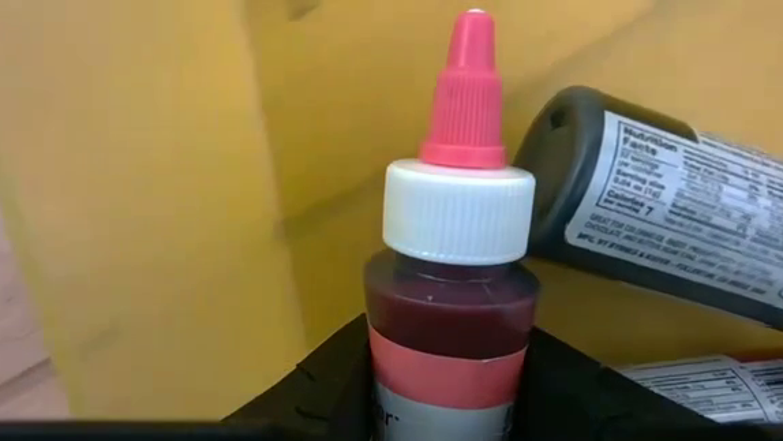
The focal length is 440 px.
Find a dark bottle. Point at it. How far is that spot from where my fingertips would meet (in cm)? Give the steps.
Where the fingertips would meet: at (437, 327), depth ~ 11.0 cm
Dark bottle: at (693, 205), depth ~ 7.8 cm
Forward = object depth - fingertip depth = 7.8 - 11.0 = -3.2 cm
Right of the fingertips ~ 4.3 cm
Down from the fingertips ~ -2.7 cm
Total distance = sqrt(forward**2 + right**2 + down**2) = sqrt((-3.2)**2 + 4.3**2 + (-2.7)**2) = 6.0 cm
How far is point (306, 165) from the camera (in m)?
0.109
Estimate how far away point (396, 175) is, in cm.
7.7
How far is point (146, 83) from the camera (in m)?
0.103
